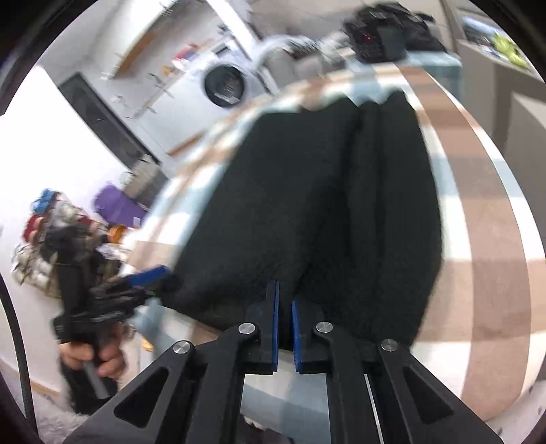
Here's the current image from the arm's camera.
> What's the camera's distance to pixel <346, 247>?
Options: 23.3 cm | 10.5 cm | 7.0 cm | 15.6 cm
15.6 cm
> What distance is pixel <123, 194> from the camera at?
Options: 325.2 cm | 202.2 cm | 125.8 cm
125.8 cm
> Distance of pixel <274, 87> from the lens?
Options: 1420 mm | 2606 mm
1420 mm
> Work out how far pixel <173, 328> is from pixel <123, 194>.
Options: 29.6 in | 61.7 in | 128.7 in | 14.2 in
61.7 in
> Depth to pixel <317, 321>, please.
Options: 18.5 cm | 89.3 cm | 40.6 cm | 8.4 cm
8.4 cm
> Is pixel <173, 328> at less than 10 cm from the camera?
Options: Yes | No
No
